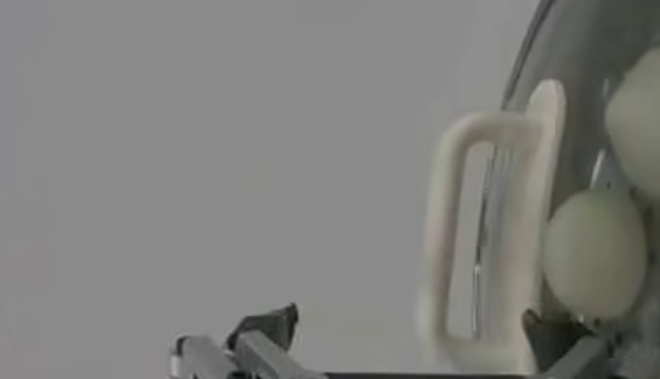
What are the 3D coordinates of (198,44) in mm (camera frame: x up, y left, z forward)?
(134, 121, 545)

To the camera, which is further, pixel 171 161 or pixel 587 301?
pixel 171 161

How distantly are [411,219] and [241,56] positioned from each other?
221mm

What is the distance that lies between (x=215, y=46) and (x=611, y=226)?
15.15 inches

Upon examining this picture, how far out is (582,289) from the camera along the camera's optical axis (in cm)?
31.2

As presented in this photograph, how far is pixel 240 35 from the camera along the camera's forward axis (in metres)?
0.54

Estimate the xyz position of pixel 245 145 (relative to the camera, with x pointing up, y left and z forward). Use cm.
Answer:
(4.1, 7.8, 55.3)

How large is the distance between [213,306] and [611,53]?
41.9 centimetres

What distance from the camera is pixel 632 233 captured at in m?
0.30

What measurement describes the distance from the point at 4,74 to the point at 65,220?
0.14 meters

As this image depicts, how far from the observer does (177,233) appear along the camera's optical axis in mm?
563

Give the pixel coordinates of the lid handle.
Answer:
(463, 233)

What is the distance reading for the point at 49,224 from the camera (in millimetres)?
568

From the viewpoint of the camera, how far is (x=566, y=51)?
310 millimetres

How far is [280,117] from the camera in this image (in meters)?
0.55

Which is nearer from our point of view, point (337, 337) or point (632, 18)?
point (632, 18)

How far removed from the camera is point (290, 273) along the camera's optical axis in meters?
0.56

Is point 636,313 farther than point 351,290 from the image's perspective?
No
